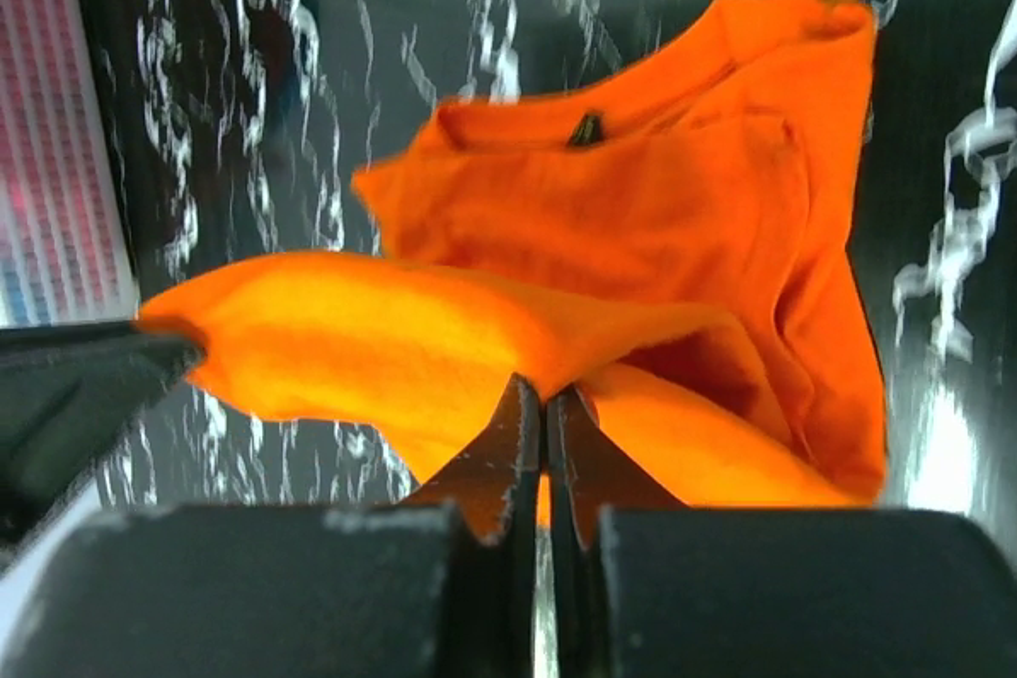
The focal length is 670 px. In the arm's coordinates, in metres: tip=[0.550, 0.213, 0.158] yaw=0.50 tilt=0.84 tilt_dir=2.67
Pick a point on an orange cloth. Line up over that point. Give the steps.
Orange cloth: at (660, 266)
Spot straight below the gripper: (723, 291)
Offset right in the image ≈ -0.025 m
Offset up in the image ≈ 0.008 m
Image right, in the arm's axes = (cos(yaw), sin(yaw)) = (cos(0.50), sin(0.50)) = (0.878, 0.479)
Image up, in the arm's axes = (-sin(yaw), cos(yaw)) = (-0.479, 0.878)
Move = offset right · image right + offset up · image up = -0.025 · (0.878, 0.479) + 0.008 · (-0.479, 0.878) = (-0.026, -0.005) m
Target = tip + move = (0.550, 0.213) + (-0.026, -0.005) = (0.524, 0.208) m
Length of the move = √((-0.026)² + (-0.005)²) = 0.026 m
Already lined up (within 0.02 m)? 0.026 ≥ 0.02, so no
